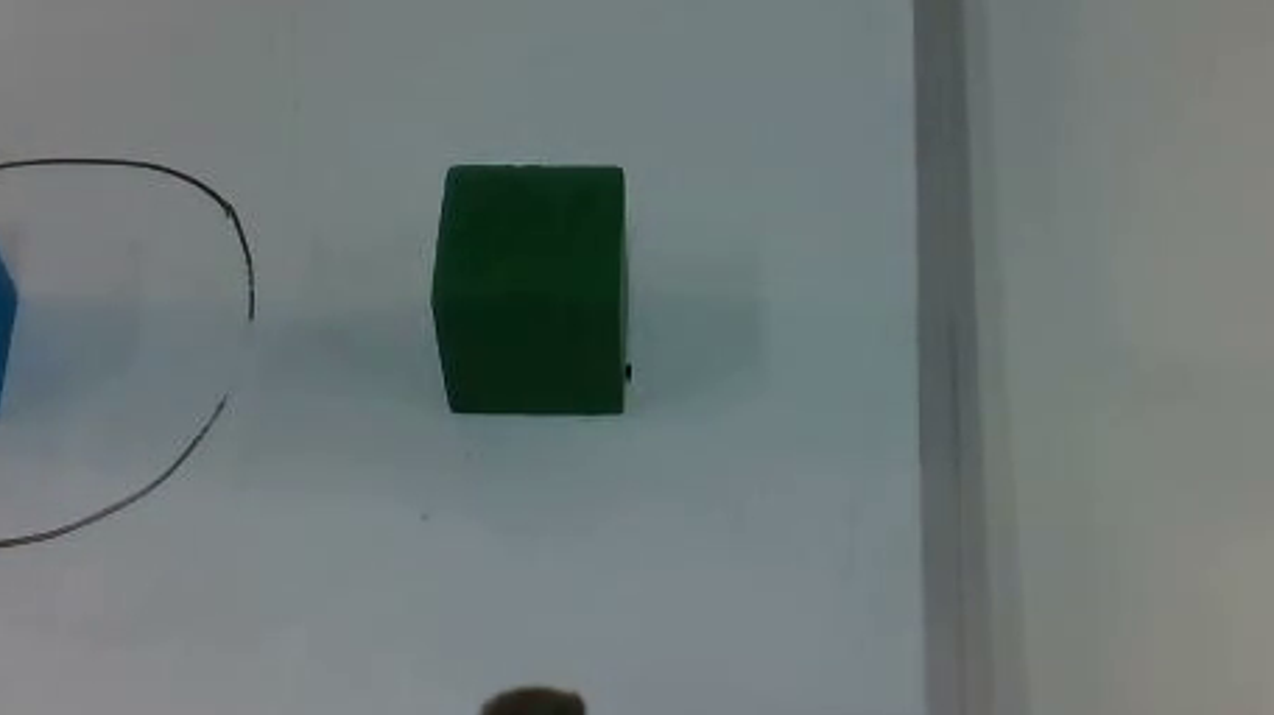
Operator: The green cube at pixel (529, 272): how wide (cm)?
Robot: 4.9 cm
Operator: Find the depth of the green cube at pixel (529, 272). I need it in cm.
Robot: 43.7 cm
